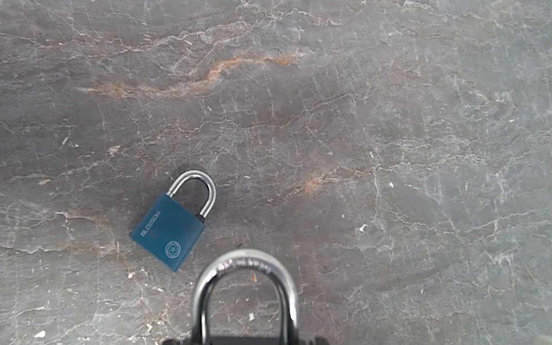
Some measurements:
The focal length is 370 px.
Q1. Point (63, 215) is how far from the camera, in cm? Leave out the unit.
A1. 22.4

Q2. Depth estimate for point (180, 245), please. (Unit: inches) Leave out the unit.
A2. 9.4

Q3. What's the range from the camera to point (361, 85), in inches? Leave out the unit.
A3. 13.3

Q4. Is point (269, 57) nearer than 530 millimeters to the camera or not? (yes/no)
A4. Yes.

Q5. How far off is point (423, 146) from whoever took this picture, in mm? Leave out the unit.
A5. 356

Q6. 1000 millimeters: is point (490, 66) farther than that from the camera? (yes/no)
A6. No.

